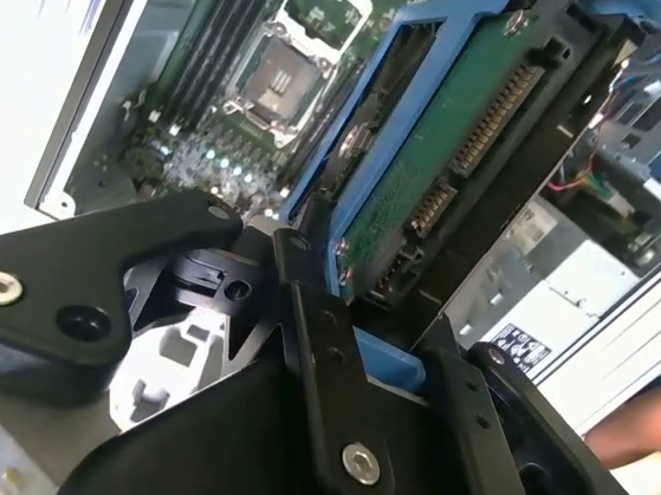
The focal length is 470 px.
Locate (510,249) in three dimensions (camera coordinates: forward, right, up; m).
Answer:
(0.420, 0.162, -0.002)

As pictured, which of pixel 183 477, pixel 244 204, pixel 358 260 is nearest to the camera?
pixel 183 477

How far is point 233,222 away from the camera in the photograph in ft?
0.363

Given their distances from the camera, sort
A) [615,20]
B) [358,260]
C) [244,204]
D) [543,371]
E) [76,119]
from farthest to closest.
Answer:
[244,204]
[543,371]
[76,119]
[358,260]
[615,20]

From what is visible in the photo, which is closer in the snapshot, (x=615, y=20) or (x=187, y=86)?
(x=615, y=20)

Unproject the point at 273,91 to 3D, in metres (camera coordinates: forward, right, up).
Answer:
(0.437, -0.053, 0.145)

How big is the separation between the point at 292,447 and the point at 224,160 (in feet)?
1.393

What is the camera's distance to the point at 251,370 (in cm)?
8.3

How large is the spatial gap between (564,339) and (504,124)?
13.32 inches

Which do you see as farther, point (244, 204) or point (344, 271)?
point (244, 204)

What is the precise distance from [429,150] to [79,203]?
320 millimetres

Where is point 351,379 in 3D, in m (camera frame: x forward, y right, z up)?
(0.080, 0.004, -0.023)

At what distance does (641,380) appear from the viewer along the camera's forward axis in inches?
16.18

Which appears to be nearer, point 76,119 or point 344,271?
point 344,271

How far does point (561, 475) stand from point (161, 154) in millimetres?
451

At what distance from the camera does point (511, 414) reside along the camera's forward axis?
106 mm

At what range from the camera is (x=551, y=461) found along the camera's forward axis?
0.094 metres

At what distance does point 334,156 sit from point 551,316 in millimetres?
278

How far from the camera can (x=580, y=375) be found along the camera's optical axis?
15.75 inches

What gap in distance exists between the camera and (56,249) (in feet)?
0.252

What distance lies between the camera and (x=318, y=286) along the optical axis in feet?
0.338

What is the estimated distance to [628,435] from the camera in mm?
789
